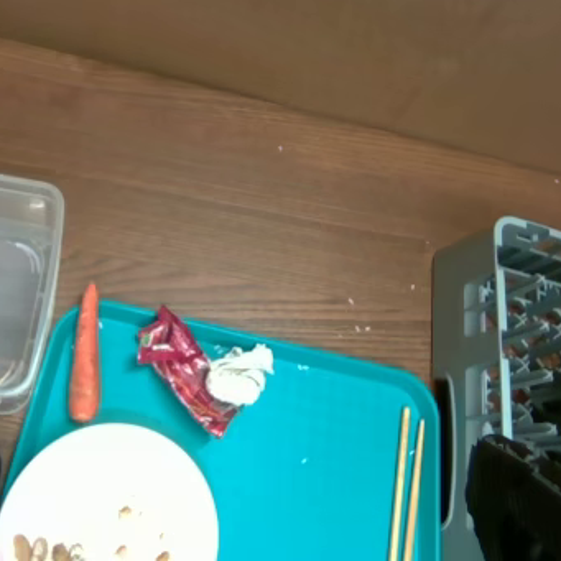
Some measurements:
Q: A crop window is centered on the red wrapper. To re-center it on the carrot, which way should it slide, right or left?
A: Left
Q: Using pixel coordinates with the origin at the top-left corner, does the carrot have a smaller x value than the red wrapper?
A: Yes
